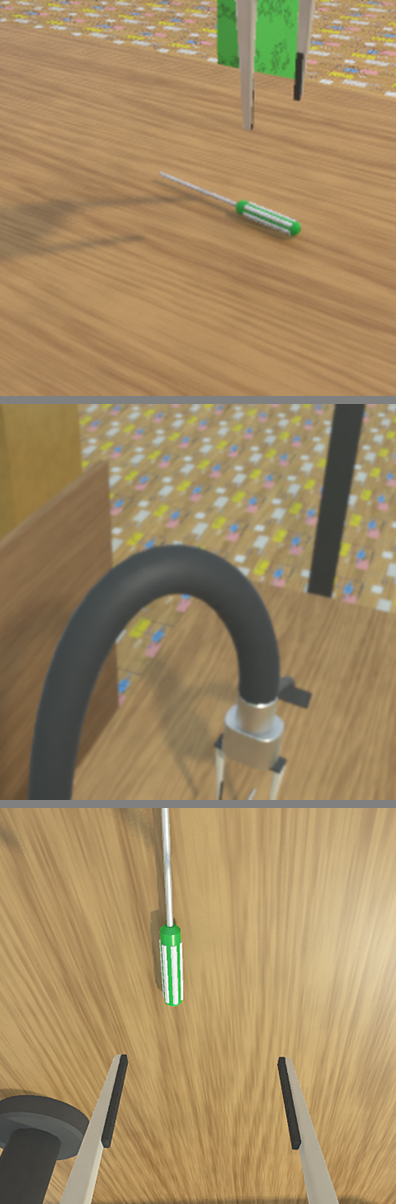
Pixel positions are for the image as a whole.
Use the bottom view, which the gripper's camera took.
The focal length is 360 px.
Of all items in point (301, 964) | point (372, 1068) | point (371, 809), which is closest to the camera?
point (371, 809)

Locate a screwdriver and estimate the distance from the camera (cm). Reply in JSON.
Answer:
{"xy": [170, 929], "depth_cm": 19.3}

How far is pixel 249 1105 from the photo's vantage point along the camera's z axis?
325 millimetres

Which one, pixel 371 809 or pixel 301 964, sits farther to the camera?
pixel 301 964

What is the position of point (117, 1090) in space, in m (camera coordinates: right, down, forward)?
(-0.030, 0.032, 0.135)

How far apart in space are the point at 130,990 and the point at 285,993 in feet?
0.33

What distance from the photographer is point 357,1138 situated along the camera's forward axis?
1.178 ft

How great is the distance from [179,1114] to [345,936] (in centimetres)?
22.1

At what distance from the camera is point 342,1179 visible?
428mm

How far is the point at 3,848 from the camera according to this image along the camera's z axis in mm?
177

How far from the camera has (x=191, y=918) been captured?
0.20 m

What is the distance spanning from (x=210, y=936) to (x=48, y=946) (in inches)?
3.79

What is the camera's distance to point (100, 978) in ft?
0.76

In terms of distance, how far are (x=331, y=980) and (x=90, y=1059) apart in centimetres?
19.0

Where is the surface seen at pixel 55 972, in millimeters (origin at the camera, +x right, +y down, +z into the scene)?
(-89, -21, 229)

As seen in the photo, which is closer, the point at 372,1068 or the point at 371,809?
the point at 371,809

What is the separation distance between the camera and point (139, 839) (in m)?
0.17

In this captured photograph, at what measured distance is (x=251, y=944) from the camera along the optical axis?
208 mm
